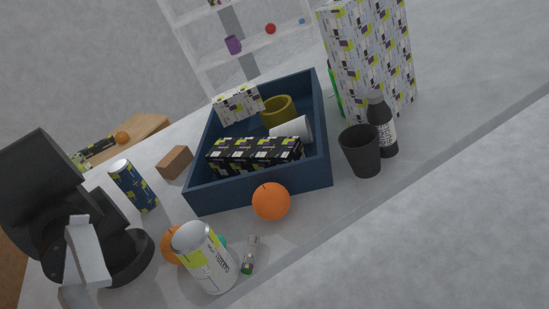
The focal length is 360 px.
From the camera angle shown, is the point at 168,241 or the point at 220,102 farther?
the point at 220,102

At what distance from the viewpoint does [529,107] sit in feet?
6.51

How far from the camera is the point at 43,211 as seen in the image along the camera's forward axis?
1.617 feet

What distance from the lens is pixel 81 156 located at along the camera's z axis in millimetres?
1597

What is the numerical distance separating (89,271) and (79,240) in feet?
0.17

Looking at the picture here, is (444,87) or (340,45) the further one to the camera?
(444,87)

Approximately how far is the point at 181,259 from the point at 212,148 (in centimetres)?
33.2

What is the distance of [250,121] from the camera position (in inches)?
40.29

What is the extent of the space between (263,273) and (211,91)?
218.6cm

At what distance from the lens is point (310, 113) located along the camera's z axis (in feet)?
3.08

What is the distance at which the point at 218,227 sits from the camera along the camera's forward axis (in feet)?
2.39

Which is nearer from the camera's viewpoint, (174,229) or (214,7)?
(174,229)

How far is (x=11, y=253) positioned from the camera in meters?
0.84

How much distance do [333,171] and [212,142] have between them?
13.51 inches

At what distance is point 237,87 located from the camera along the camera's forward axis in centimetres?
93.8

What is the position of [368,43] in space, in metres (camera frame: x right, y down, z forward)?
(0.173, -0.204, 0.663)

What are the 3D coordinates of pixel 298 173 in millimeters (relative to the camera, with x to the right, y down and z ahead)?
(45, 37, 688)

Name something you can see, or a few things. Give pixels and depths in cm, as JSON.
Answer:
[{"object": "box", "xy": [174, 162], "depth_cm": 92.5}, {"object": "battery", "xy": [250, 254], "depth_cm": 61.6}, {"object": "cup", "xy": [295, 130], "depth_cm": 79.9}]
